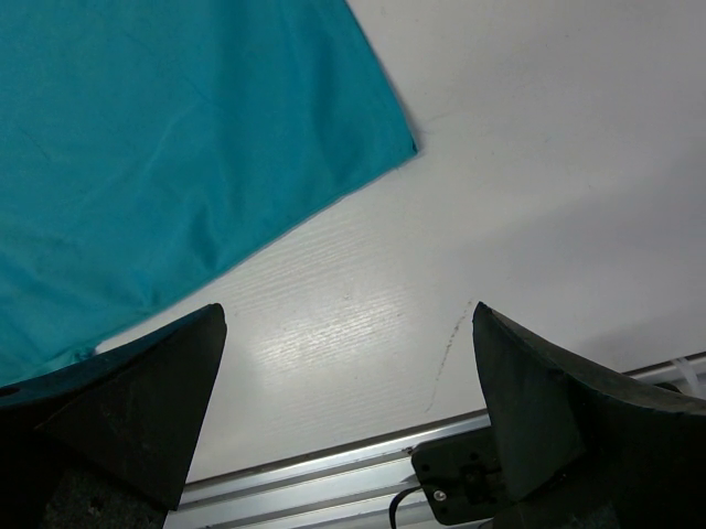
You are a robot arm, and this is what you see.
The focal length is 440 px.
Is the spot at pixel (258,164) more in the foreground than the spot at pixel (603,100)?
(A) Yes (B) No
(B) No
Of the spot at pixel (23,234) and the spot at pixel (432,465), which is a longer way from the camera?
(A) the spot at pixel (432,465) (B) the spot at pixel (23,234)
(B) the spot at pixel (23,234)
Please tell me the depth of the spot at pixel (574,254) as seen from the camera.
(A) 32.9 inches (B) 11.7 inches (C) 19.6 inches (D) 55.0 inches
(B) 11.7 inches
